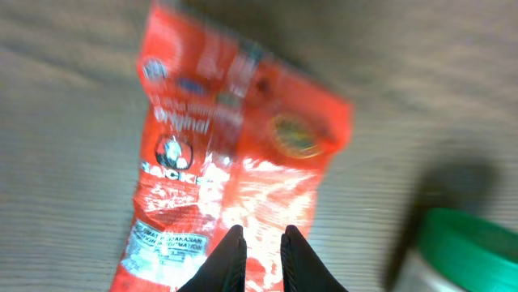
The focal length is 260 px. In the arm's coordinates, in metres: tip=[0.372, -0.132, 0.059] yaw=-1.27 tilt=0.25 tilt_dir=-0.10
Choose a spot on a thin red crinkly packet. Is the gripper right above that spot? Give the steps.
Thin red crinkly packet: pixel (247, 126)
Spot straight below the gripper: (249, 186)
Error right in the picture ≈ -0.001 m
Error up in the picture ≈ 0.033 m
Picture right, in the arm's axes = (cos(yaw), sin(yaw)) = (cos(-1.27), sin(-1.27)) = (0.296, -0.955)
Picture up, in the arm's axes = (-sin(yaw), cos(yaw)) = (0.955, 0.296)
Move = error right × picture right + error up × picture up = -0.001 × (0.296, -0.955) + 0.033 × (0.955, 0.296) = (0.031, 0.011) m
Target = tip + move = (0.372, -0.132) + (0.031, 0.011) = (0.403, -0.121) m
Length of the move = √(0.031² + 0.011²) = 0.033 m
Lined up (within 0.02 m)? 0.033 ≥ 0.02, so no
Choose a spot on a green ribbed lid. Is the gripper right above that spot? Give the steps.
Green ribbed lid: pixel (468, 247)
Spot straight below the gripper: (249, 186)
Error right in the picture ≈ 0.112 m
Error up in the picture ≈ -0.027 m
Picture right, in the arm's axes = (cos(yaw), sin(yaw)) = (cos(-1.27), sin(-1.27)) = (0.296, -0.955)
Picture up, in the arm's axes = (-sin(yaw), cos(yaw)) = (0.955, 0.296)
Move = error right × picture right + error up × picture up = 0.112 × (0.296, -0.955) + (-0.027) × (0.955, 0.296) = (0.007, -0.115) m
Target = tip + move = (0.372, -0.132) + (0.007, -0.115) = (0.379, -0.247) m
Length of the move = √(0.007² + (-0.115)²) = 0.115 m
Lined up (within 0.02 m)? 0.115 ≥ 0.02, so no
